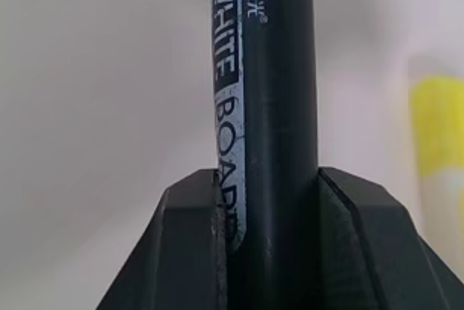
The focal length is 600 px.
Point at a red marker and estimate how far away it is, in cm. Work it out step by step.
Position in the image: (259, 77)
Edge pixels: (215, 102), (316, 98)
Size in the image = √((316 − 215)² + (102 − 98)²) = 101 px
Physical size ≈ 1.6 cm
Depth = focal length × physical size / size in the image = 600 × 1.6 / 101 = 9.5 cm
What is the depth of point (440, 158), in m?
0.191
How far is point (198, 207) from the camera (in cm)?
7.8
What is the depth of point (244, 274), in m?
0.085
